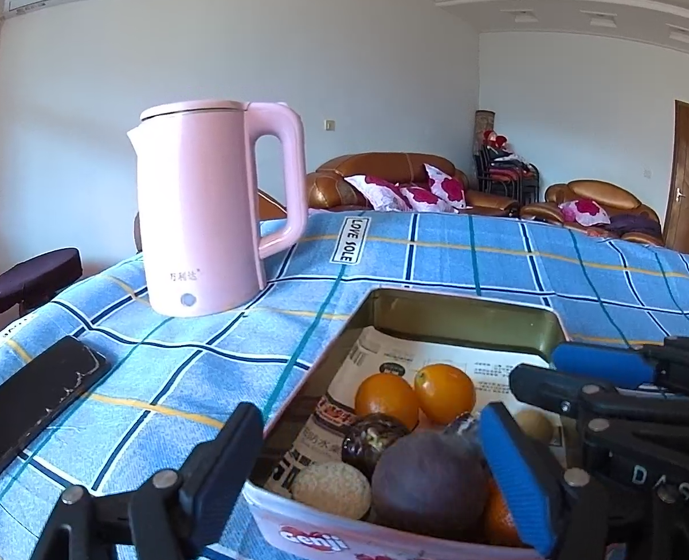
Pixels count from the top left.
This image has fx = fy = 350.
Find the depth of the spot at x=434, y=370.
18.7cm
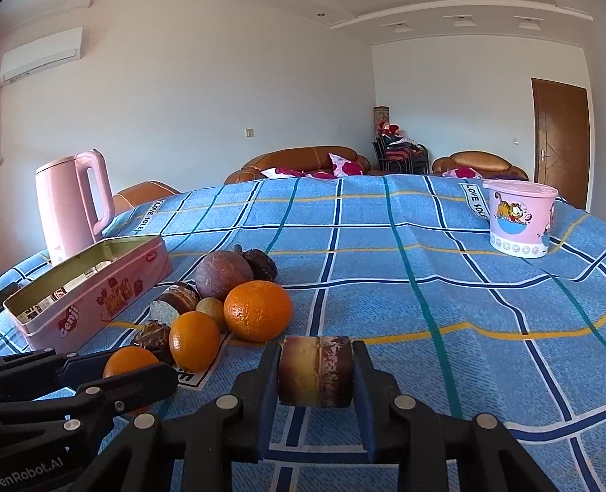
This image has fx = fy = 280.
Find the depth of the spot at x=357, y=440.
9.9cm
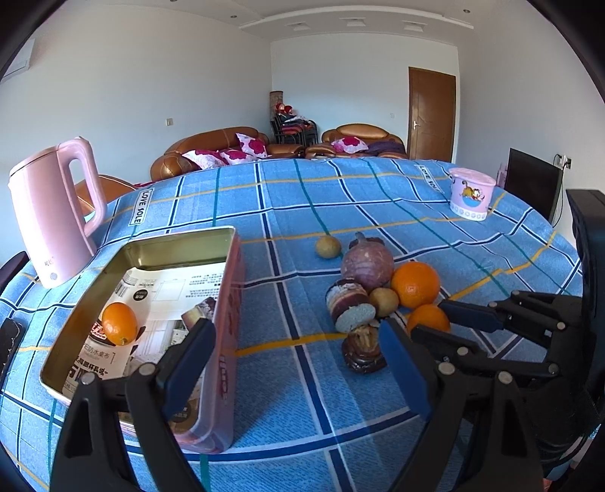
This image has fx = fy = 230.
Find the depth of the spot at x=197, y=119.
240.6cm
